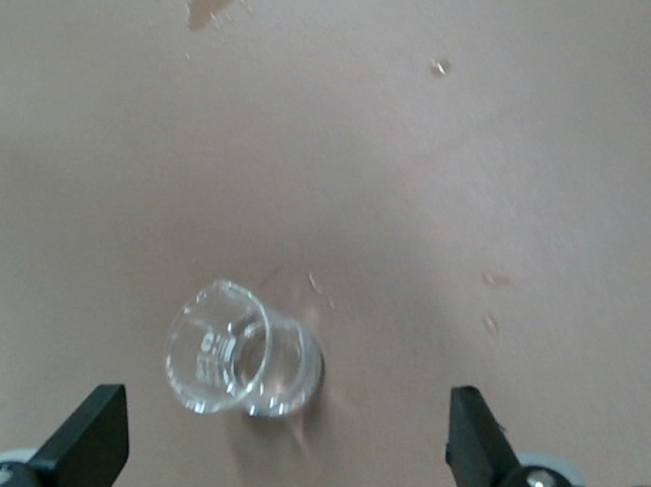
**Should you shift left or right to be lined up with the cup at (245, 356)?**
left

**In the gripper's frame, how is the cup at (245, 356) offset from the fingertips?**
left by 2.9 cm / down by 2.9 cm / forward by 10.3 cm

